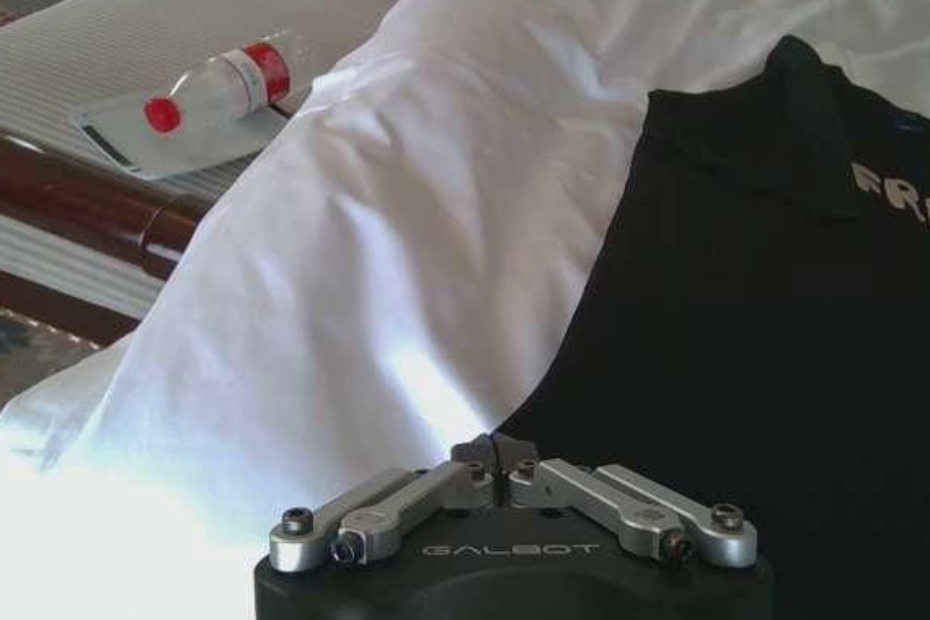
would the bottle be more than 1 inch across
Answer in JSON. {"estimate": true}
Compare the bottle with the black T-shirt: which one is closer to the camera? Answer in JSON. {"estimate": "black T-shirt"}
